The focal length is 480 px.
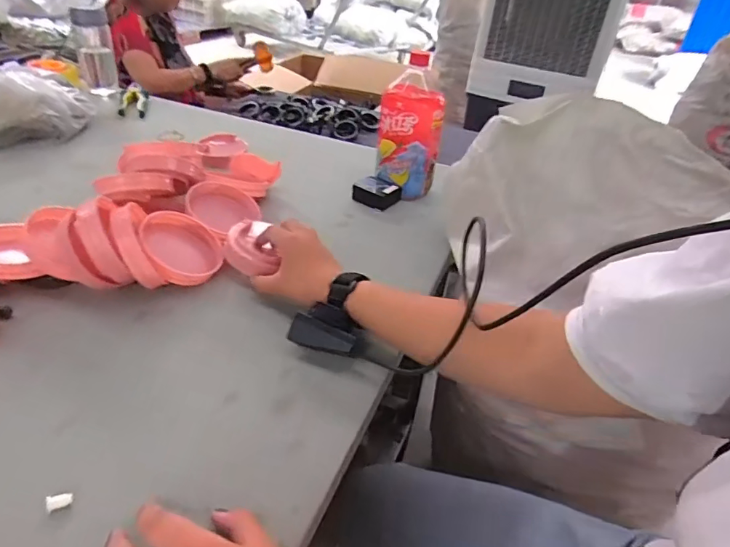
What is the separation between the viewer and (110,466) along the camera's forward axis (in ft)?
1.22

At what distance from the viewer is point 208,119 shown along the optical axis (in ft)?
3.35

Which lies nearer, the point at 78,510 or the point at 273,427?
the point at 78,510

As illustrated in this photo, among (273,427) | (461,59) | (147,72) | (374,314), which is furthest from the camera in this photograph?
(461,59)

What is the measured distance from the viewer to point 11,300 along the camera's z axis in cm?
51.5

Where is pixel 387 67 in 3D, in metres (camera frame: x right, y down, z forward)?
(0.109, -1.022, 2.369)

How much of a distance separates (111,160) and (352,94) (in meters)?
1.76

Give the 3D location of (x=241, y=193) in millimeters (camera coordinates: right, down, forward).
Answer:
(-175, -113, 682)

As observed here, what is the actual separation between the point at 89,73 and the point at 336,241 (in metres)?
0.73

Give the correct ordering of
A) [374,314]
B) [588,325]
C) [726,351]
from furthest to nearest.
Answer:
[374,314] > [588,325] > [726,351]

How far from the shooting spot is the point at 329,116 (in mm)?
1550

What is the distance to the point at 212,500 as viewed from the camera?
370mm

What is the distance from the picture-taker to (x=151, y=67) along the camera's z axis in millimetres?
1508

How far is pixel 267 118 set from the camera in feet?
5.06

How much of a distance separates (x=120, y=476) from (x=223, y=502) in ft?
0.26

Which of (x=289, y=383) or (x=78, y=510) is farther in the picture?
(x=289, y=383)

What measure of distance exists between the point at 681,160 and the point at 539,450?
36.7 centimetres

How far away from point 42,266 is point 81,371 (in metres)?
0.15

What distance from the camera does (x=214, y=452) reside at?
394 millimetres

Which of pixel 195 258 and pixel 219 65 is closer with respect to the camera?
pixel 195 258

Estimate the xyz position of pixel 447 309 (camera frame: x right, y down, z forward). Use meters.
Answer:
(0.076, 0.033, 0.449)

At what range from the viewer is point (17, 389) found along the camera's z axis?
0.42 meters

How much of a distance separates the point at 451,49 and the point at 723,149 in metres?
1.33
